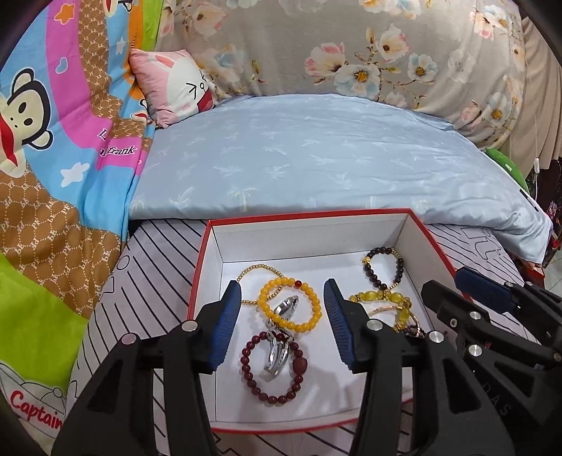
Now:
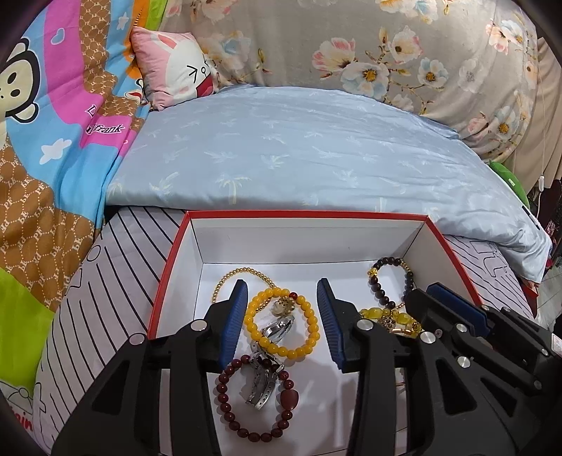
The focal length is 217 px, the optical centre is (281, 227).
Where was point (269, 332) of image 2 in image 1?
[279, 309]
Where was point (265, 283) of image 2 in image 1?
[274, 274]
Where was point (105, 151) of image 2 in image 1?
[122, 172]
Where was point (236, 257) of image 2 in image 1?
[251, 256]
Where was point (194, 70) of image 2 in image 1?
[193, 87]
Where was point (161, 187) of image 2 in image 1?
[180, 201]
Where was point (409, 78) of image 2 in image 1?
[399, 75]
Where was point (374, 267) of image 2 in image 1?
[367, 256]
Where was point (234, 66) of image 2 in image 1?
[231, 79]
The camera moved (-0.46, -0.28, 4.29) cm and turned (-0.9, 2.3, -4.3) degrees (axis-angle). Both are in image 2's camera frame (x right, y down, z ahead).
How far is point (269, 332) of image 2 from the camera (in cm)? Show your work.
Match in image 1: (279, 309)
Lens distortion: too large to triangulate
Depth by eye ~ 13.9 cm
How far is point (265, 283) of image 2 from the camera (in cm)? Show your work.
Match in image 1: (274, 274)
Lens distortion: small
Corrected for the turn = (274, 274) rotated by (0.9, -2.3, 4.3) degrees = (262, 270)
Shift in y = 270 - 283 = -13 px
Pixels from centre = 270 - 227 = 43 px
Depth = (focal length * move down - pixels from centre * move ahead) / shift = (217 * (-0.28) - 43 * 4.29) / (-13) = (-60.76 - 184.47) / (-13) = -245.23 / (-13) = 18.9 cm
